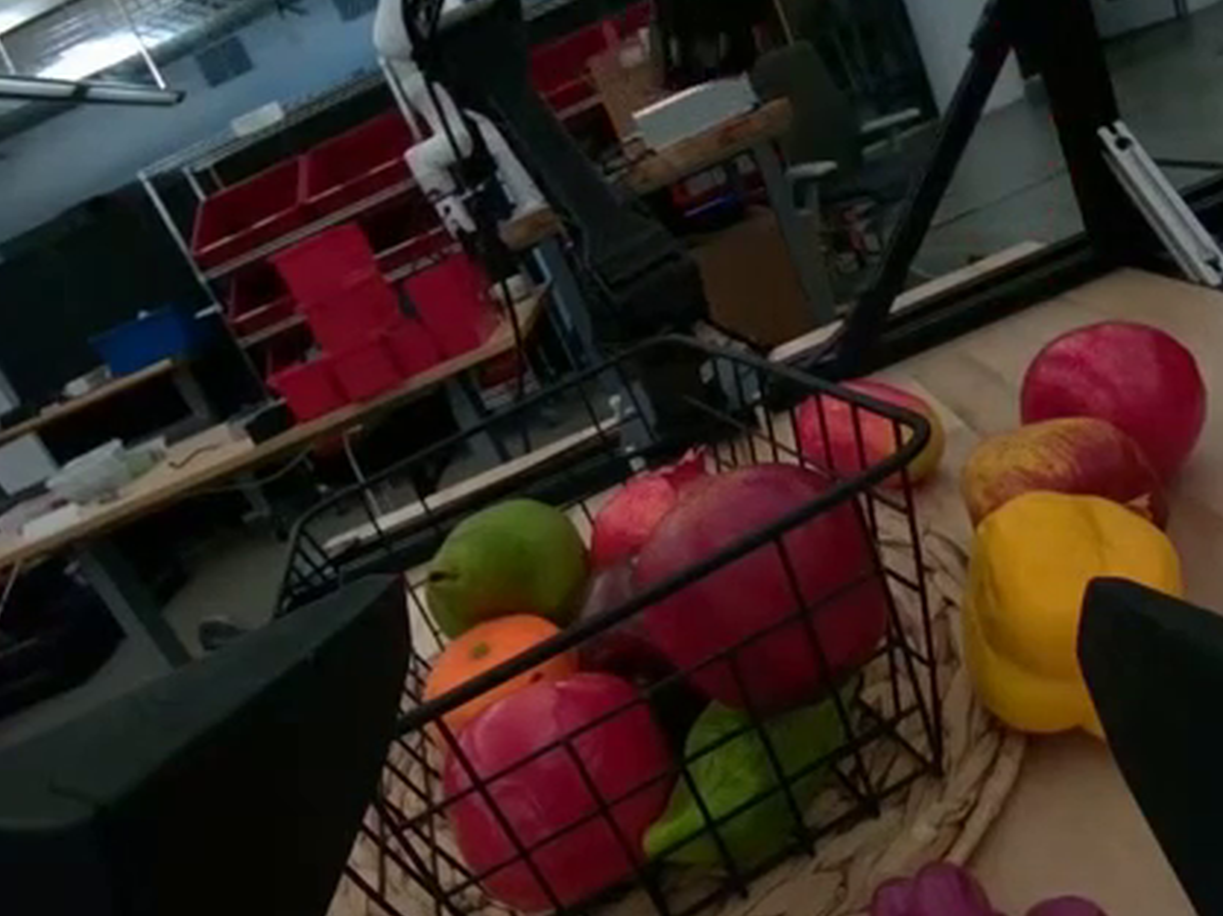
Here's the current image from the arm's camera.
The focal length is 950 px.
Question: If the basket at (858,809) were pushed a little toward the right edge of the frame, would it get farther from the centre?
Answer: yes

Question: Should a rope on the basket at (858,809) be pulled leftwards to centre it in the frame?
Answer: yes

